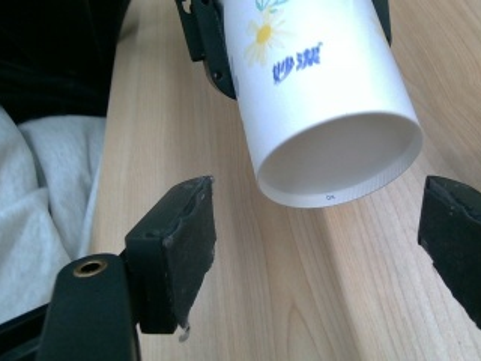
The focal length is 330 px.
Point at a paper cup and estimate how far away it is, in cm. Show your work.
Pixel: (332, 127)
Opposite edges: (241, 111), (398, 74)
Size in pixels = sqrt((398 - 241)^2 + (111 - 74)^2) = 161 px
Physical size ≈ 5.2 cm
Depth = focal length * physical size / size in pixels = 330 * 5.2 / 161 = 10.7 cm
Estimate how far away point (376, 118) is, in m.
0.098
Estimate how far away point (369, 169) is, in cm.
12.1
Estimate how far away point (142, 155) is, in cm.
25.8
